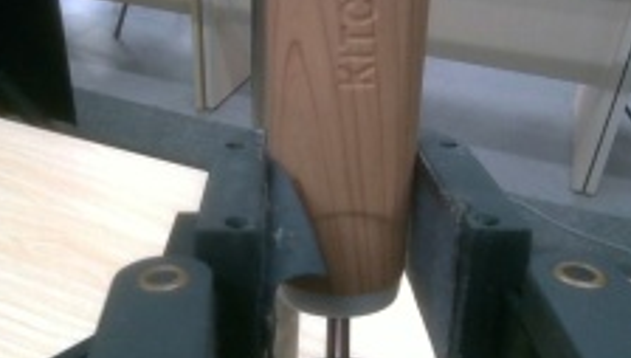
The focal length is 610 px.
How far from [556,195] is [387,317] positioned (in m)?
1.296

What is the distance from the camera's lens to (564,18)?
1417 millimetres

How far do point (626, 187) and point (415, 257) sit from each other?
1782 mm

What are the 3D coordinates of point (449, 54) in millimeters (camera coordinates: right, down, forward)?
(337, -315, 1555)

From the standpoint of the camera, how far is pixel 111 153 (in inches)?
25.38

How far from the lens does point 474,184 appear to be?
87 mm

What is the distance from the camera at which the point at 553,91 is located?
2106 millimetres

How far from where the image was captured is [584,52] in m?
1.449

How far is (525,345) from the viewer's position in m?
0.076

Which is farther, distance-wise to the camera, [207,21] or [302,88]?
[207,21]

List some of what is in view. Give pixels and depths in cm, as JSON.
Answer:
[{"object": "handle", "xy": [347, 38], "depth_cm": 8.6}]

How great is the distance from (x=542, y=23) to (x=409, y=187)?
1.482 metres

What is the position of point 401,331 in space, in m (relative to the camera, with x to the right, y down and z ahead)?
(0.064, 0.114, 0.474)

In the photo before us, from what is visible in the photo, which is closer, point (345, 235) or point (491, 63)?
point (345, 235)

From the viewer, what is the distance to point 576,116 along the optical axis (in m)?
1.802

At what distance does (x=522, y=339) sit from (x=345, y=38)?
0.045m

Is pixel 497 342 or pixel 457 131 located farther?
pixel 457 131

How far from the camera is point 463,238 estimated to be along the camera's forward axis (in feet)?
0.254
